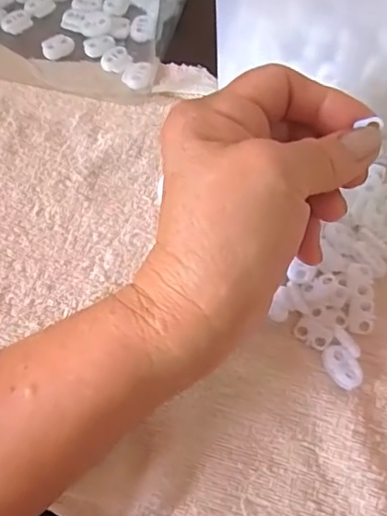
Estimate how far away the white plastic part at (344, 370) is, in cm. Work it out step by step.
Edge pixels: (327, 347), (358, 386)
True size ≈ 2.5 cm
Apparent size = √((358 − 327)² + (386 − 347)²) = 50 px
Focal length ≈ 530 px
Distance from the camera = focal length × true size / apparent size = 530 × 2.5 / 50 = 26.5 cm
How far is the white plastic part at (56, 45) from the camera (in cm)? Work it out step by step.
Edge pixels: (41, 45), (75, 45)
True size ≈ 2.4 cm
Apparent size = 75 − 41 = 34 px
Distance from the camera = focal length × true size / apparent size = 530 × 2.4 / 34 = 37.4 cm
